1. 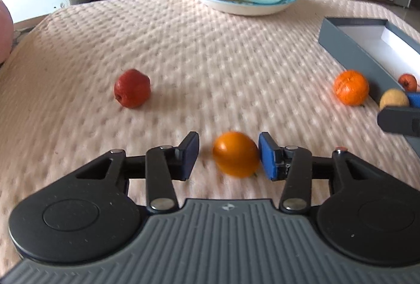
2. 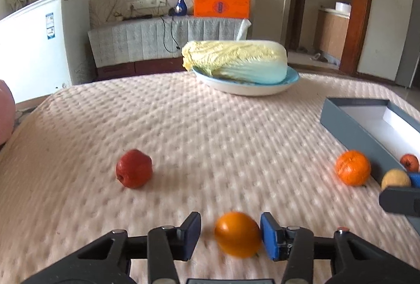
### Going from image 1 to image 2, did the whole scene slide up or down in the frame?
down

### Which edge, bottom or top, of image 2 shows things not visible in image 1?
top

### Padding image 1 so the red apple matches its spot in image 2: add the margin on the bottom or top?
top

